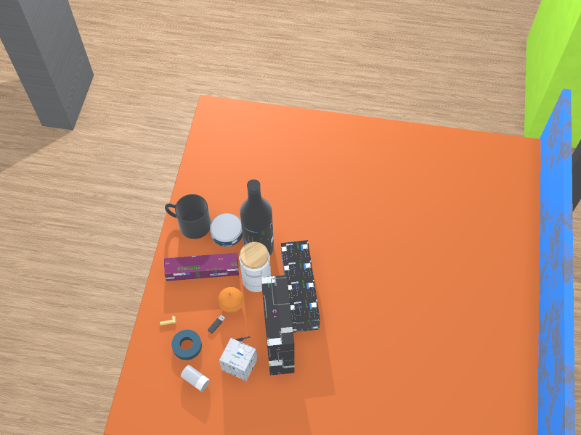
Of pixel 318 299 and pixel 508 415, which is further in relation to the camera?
pixel 318 299

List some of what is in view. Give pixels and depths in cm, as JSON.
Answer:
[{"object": "USB stick", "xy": [216, 324], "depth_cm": 188.1}, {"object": "battery", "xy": [194, 378], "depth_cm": 179.0}]

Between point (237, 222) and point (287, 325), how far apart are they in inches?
15.93

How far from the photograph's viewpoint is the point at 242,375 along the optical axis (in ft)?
5.89

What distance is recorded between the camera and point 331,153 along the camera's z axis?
2.14 meters

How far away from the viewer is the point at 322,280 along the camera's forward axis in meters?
1.95

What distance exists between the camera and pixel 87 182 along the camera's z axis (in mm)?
3197

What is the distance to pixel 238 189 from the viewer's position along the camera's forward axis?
208.0cm

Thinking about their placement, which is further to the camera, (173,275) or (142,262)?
(142,262)

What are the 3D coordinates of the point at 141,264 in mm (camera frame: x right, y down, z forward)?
(-576, 182, 3010)

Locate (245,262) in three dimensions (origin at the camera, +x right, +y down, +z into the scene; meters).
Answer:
(-0.104, 0.106, 1.810)

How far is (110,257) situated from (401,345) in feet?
5.00

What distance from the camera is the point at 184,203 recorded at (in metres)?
1.99

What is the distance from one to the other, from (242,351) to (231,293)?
6.07 inches

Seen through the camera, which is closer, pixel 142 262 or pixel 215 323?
pixel 215 323

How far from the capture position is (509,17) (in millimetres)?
3634

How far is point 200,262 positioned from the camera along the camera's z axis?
192.7 centimetres

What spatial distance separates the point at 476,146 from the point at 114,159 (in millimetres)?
1671
